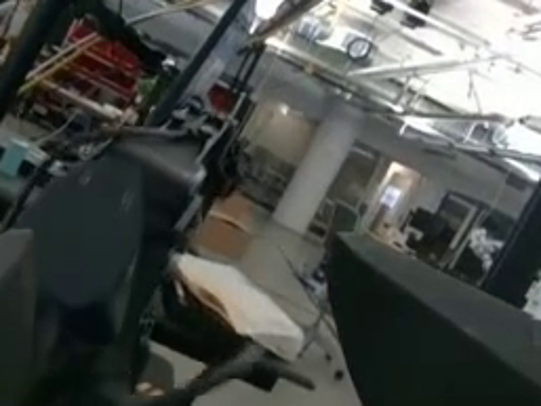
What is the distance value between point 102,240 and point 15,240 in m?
0.22

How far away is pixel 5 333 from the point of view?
0.08 meters

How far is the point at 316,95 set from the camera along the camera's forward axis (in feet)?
16.87

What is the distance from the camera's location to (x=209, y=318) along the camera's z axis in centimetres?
116.8

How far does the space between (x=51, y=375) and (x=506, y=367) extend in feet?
0.96

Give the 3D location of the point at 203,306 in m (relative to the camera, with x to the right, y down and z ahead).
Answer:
(-0.119, 0.173, 1.170)

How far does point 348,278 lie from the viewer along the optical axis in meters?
0.10

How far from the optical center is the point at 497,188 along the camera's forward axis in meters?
5.08

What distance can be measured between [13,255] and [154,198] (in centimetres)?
26.9

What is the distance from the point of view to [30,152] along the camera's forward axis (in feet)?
4.02

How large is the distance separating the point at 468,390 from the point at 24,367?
5.6 centimetres

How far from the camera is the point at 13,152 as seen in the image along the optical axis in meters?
1.20

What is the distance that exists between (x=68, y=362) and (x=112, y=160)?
101 millimetres

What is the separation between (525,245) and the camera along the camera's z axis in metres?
0.80

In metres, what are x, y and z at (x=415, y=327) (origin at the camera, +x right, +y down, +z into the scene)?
(0.016, 0.014, 0.087)

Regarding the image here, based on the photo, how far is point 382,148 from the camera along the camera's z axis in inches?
201.85

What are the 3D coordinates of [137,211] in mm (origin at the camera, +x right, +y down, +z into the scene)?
(-66, 4, 332)

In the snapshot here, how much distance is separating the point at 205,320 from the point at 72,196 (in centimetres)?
87.6
